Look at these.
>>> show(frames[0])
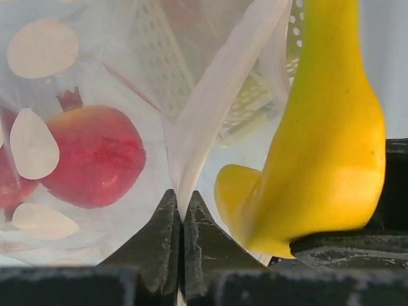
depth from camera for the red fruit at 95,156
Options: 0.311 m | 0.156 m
0.311 m

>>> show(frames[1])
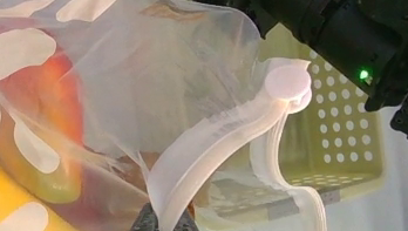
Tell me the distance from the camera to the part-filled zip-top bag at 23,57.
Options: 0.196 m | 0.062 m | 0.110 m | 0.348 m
0.196 m

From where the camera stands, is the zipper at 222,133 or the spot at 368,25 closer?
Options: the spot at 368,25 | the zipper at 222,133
the zipper at 222,133

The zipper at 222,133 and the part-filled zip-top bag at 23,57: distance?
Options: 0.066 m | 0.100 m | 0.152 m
0.100 m

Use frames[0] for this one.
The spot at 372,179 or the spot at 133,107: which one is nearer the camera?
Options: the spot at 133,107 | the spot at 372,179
the spot at 372,179

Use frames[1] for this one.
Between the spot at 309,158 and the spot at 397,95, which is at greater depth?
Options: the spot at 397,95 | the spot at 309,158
the spot at 309,158

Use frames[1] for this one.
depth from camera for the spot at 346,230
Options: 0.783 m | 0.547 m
0.547 m

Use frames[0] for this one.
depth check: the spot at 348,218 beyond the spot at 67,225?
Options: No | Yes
No

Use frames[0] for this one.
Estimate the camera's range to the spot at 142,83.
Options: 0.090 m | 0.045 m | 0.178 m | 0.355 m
0.355 m

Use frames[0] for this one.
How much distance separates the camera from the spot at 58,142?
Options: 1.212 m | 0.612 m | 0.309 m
0.309 m

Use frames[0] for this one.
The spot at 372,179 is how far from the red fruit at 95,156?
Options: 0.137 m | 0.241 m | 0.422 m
0.241 m

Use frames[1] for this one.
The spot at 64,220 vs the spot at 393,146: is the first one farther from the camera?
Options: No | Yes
No

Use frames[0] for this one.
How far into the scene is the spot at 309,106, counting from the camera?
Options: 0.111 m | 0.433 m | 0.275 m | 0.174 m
0.111 m

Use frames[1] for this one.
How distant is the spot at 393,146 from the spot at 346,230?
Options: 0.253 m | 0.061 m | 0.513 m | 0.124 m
0.124 m

